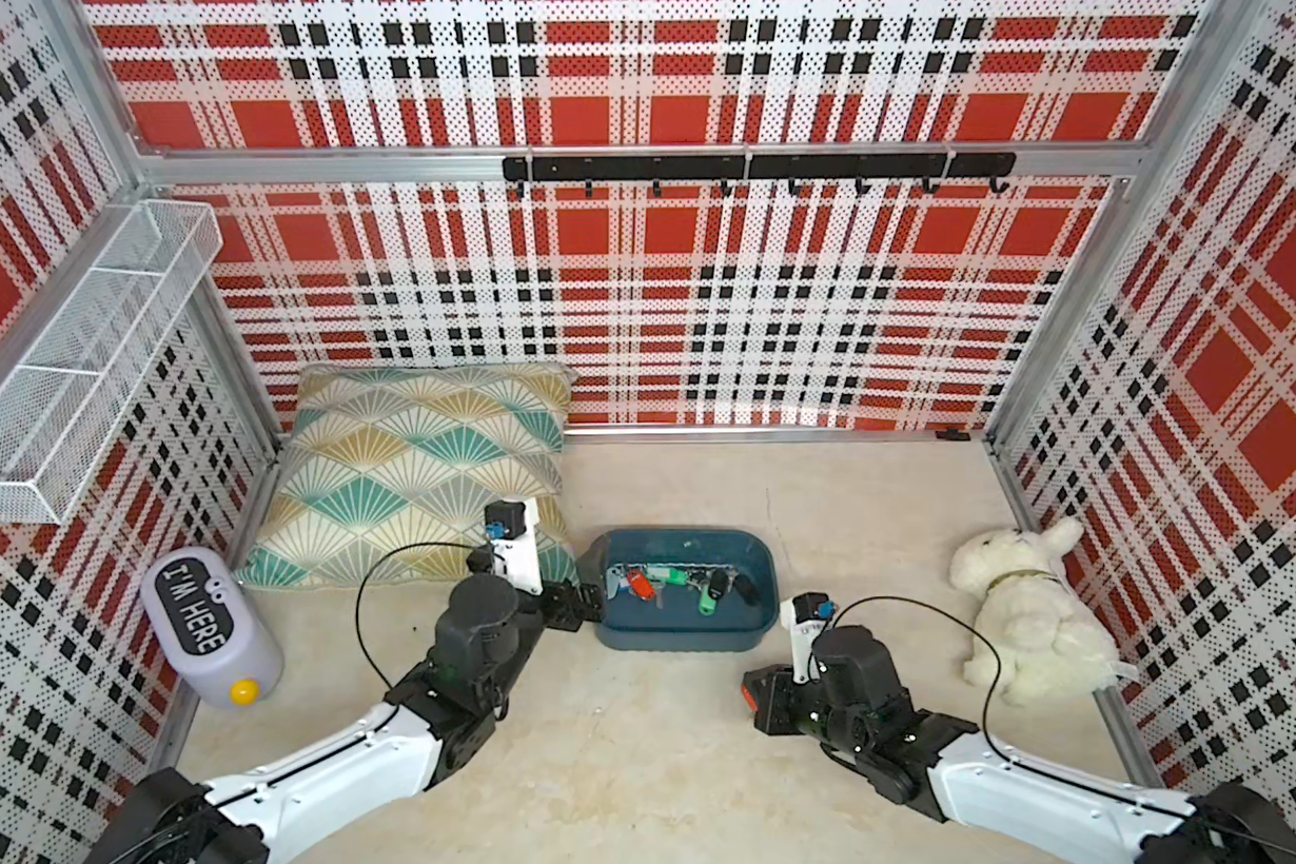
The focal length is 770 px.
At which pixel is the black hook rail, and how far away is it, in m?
(929, 168), 0.934 m
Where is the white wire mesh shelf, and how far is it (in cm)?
(28, 447), 70.3 cm
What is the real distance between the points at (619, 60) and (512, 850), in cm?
87.1
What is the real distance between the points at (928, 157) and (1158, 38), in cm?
24.6
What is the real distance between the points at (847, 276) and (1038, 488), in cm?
45.9
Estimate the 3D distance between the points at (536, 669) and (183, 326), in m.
0.669
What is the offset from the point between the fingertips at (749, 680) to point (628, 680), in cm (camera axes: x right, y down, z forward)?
-13.8, 1.7, 7.6
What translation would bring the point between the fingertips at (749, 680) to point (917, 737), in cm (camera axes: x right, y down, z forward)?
9.8, -0.4, -23.6
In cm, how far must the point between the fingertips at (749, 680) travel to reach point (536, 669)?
26.6
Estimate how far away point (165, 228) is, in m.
0.933
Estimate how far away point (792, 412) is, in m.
1.276
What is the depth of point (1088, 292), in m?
1.032
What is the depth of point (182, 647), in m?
0.879
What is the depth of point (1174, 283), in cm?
90.7
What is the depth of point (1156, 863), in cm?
44.2
